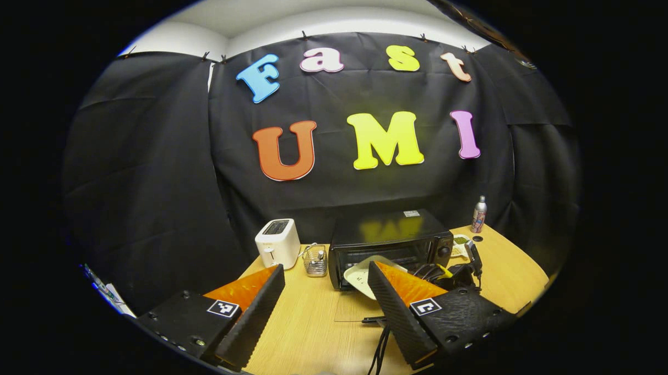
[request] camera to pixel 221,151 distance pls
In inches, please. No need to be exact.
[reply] 27
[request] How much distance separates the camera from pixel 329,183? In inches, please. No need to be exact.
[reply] 30
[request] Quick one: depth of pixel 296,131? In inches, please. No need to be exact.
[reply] 29
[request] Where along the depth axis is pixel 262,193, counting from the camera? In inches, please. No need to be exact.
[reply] 30
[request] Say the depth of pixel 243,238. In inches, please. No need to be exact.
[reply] 32
